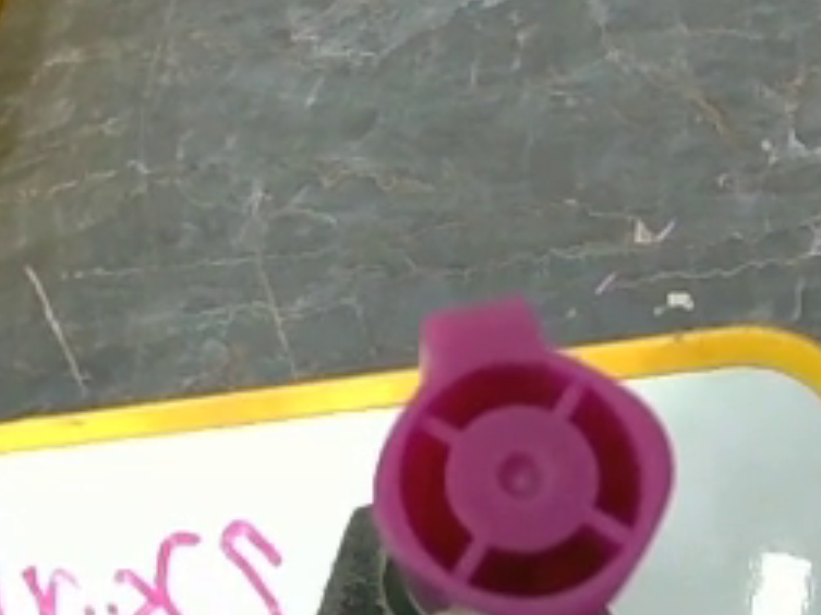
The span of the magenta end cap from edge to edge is 18 mm.
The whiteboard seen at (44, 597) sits 243 mm from the camera.
